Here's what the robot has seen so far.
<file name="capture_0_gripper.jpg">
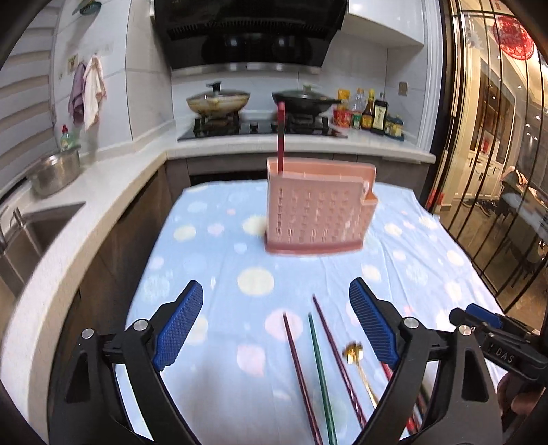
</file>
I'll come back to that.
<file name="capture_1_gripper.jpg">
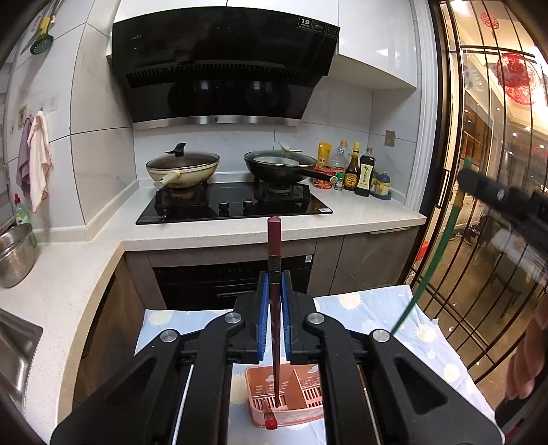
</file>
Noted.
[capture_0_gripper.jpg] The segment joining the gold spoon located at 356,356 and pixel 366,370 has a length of 2.4 centimeters.
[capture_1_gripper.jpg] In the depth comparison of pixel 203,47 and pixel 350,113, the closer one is pixel 203,47.
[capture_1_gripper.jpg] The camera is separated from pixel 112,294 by 44.2 centimeters.
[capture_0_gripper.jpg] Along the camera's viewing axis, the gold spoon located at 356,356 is 20.4 centimeters out.
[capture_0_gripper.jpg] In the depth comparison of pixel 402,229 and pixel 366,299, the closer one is pixel 366,299.
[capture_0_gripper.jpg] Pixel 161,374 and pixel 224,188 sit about 44.8 centimeters from each other.
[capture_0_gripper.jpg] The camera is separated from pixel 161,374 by 17.6 centimeters.
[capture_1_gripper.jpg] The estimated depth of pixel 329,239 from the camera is 76.6 centimeters.
